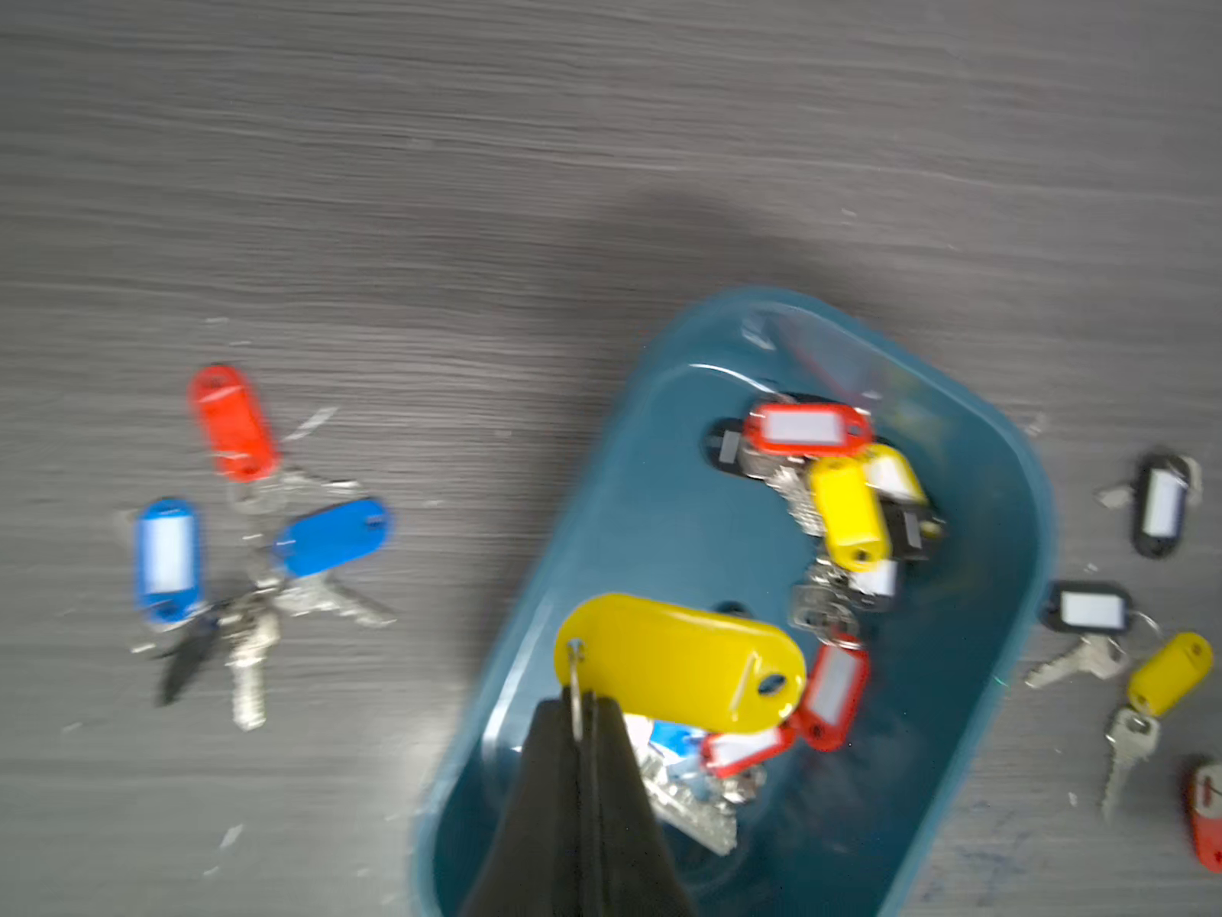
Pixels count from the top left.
**Question:** Width of the blue tag at (336,536) please. Give it in centimetres. Format: JSON
**Answer:** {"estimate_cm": 2}

**Question:** how long the blue tag at (336,536) in real life
Give it in centimetres. Format: JSON
**Answer:** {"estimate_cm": 5}

**Question:** Depth of the yellow-tagged key at (1166,682) from the viewer in centimetres? Format: JSON
**Answer:** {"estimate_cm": 25}

